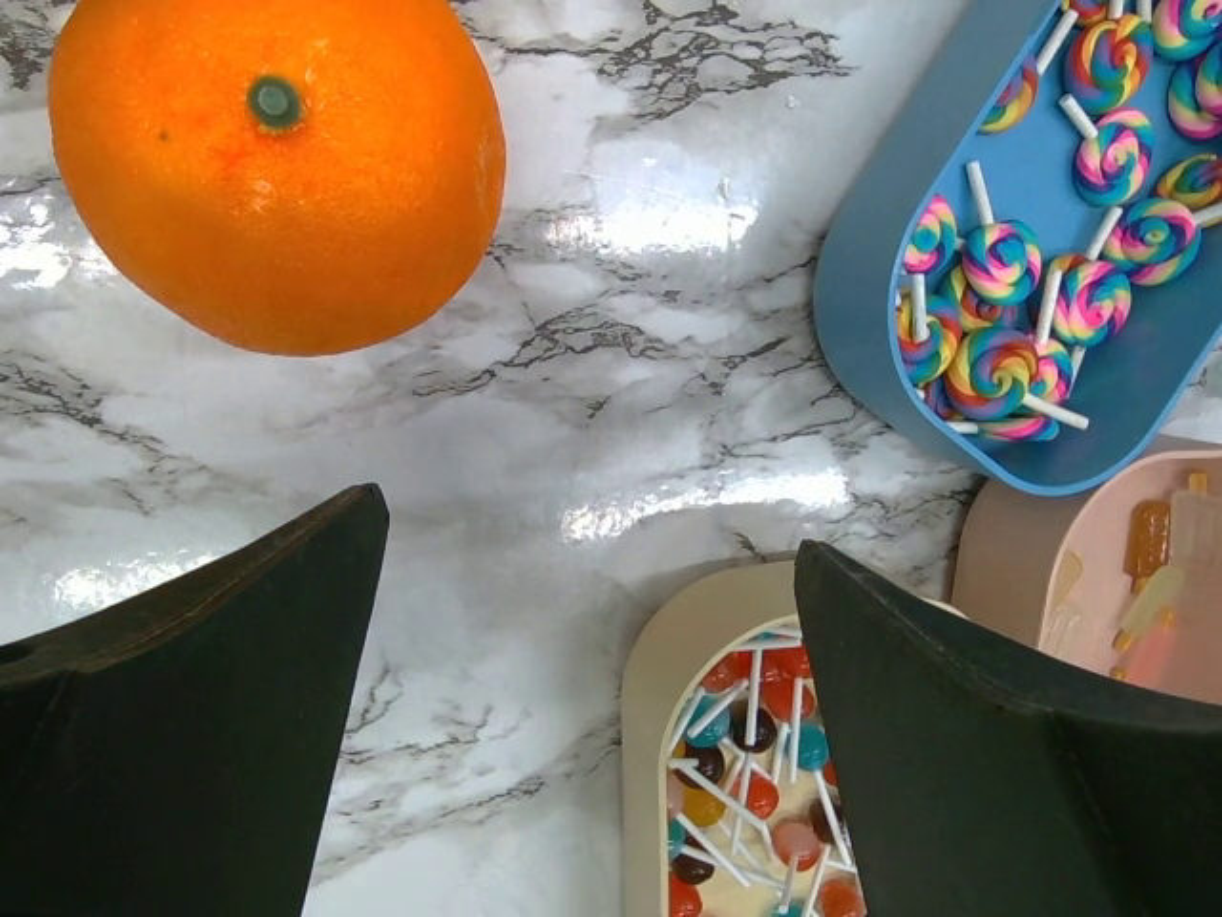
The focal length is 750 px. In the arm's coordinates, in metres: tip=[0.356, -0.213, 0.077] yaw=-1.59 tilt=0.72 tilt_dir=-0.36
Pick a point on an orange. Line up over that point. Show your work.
Orange: at (279, 172)
Going straight down, the gripper lands at: (530, 494)
Offset right in the image ≈ -0.048 m
Offset up in the image ≈ 0.069 m
Image right, in the arm's axes = (cos(yaw), sin(yaw)) = (cos(-1.59), sin(-1.59)) = (-0.019, -1.000)
Image up, in the arm's axes = (-sin(yaw), cos(yaw)) = (1.000, -0.019)
Move = offset right · image right + offset up · image up = -0.048 · (-0.019, -1.000) + 0.069 · (1.000, -0.019) = (0.070, 0.047) m
Target = tip + move = (0.356, -0.213) + (0.070, 0.047) = (0.426, -0.166) m
Distance to move = √(0.070² + 0.047²) = 0.084 m
Already lined up (within 0.02 m)? 0.084 ≥ 0.02, so no
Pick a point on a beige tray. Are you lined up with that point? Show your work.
Beige tray: at (653, 690)
Going straight down, the gripper lands at: (530, 494)
Offset right in the image ≈ 0.026 m
Offset up in the image ≈ -0.048 m
Image right, in the arm's axes = (cos(yaw), sin(yaw)) = (cos(-1.59), sin(-1.59)) = (-0.019, -1.000)
Image up, in the arm's axes = (-sin(yaw), cos(yaw)) = (1.000, -0.019)
Move = offset right · image right + offset up · image up = 0.026 · (-0.019, -1.000) + (-0.048) · (1.000, -0.019) = (-0.048, -0.025) m
Target = tip + move = (0.356, -0.213) + (-0.048, -0.025) = (0.308, -0.238) m
Distance to move = √((-0.048)² + (-0.025)²) = 0.054 m
Lined up (within 0.02 m)? 0.054 ≥ 0.02, so no
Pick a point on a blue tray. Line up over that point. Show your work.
Blue tray: at (850, 287)
Going straight down, the gripper lands at: (530, 494)
Offset right in the image ≈ 0.077 m
Offset up in the image ≈ 0.054 m
Image right, in the arm's axes = (cos(yaw), sin(yaw)) = (cos(-1.59), sin(-1.59)) = (-0.019, -1.000)
Image up, in the arm's axes = (-sin(yaw), cos(yaw)) = (1.000, -0.019)
Move = offset right · image right + offset up · image up = 0.077 · (-0.019, -1.000) + 0.054 · (1.000, -0.019) = (0.053, -0.078) m
Target = tip + move = (0.356, -0.213) + (0.053, -0.078) = (0.409, -0.291) m
Distance to move = √(0.053² + (-0.078)²) = 0.094 m
Already lined up (within 0.02 m)? 0.094 ≥ 0.02, so no
